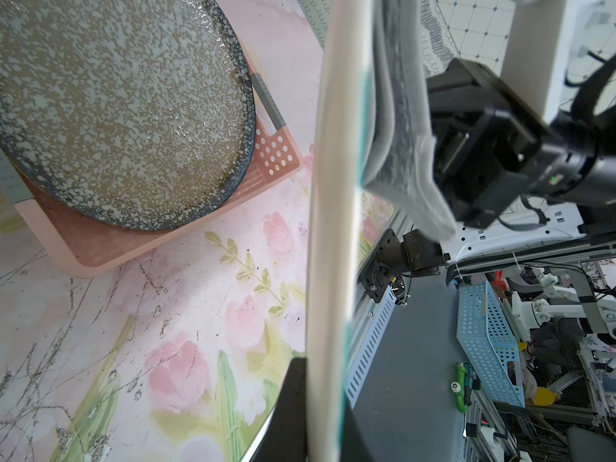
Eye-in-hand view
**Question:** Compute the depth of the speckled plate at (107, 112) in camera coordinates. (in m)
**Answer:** about 0.256 metres

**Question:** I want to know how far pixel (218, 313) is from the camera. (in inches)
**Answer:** about 13.1 inches

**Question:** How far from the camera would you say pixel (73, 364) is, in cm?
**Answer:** about 23.8 centimetres

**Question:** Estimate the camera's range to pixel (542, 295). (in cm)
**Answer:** about 115.6 centimetres

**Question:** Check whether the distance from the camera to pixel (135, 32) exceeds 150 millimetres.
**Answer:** yes

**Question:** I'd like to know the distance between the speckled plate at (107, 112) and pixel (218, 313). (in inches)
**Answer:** about 9.3 inches

